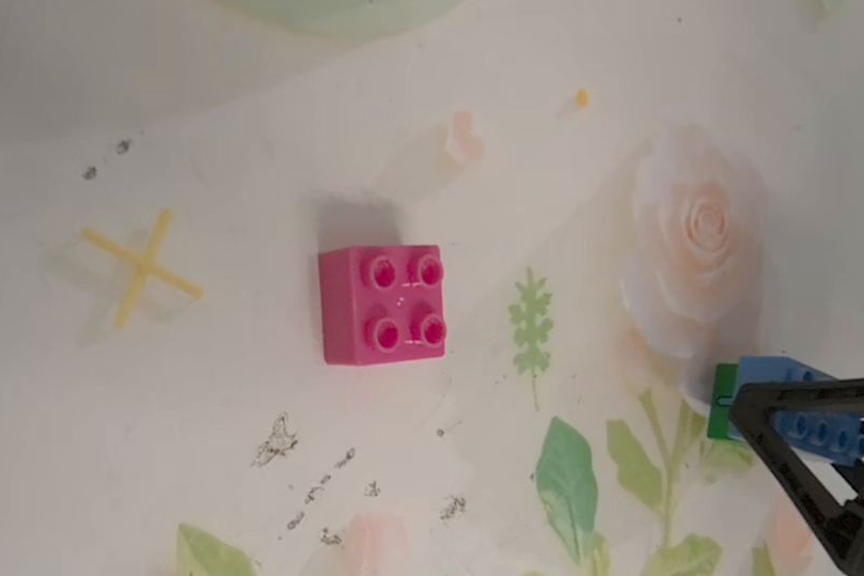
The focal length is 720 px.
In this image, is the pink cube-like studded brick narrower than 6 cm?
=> Yes.
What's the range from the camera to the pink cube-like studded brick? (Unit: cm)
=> Close to 20 cm.
